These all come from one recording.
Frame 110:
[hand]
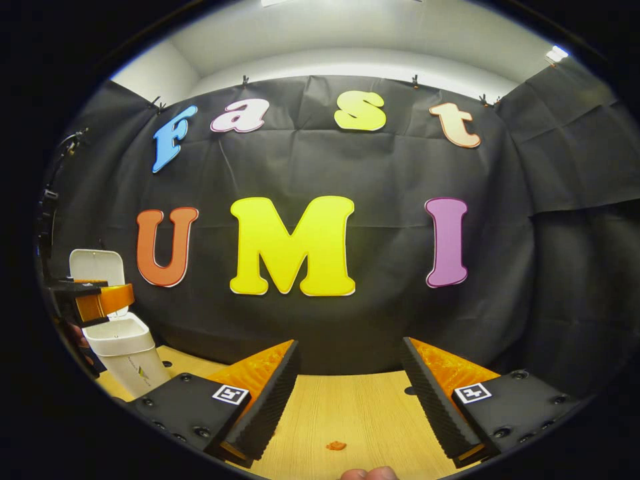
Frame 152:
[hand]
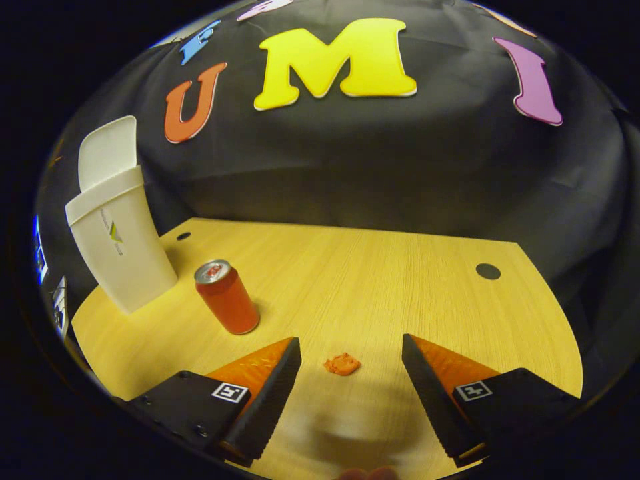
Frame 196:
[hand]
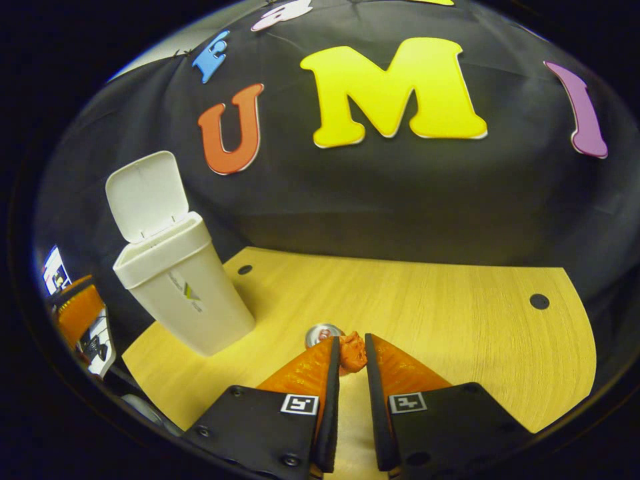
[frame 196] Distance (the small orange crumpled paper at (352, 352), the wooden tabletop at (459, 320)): 14 in
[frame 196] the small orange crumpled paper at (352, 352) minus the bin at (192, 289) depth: -8 in
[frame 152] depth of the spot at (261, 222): 25 in
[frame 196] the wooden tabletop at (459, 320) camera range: 13 in
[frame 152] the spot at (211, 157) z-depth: 20 in
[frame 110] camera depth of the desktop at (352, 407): 17 in
